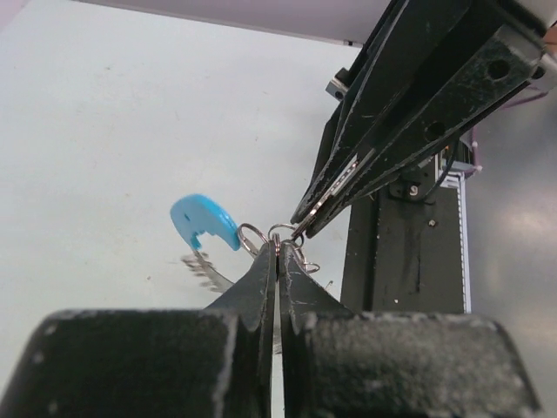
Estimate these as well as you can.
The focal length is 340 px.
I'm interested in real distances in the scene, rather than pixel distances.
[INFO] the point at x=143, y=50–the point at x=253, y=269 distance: 682 millimeters
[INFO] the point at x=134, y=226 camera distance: 474 millimeters
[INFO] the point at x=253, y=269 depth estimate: 113 millimeters
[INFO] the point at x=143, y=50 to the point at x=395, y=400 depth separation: 621 millimeters
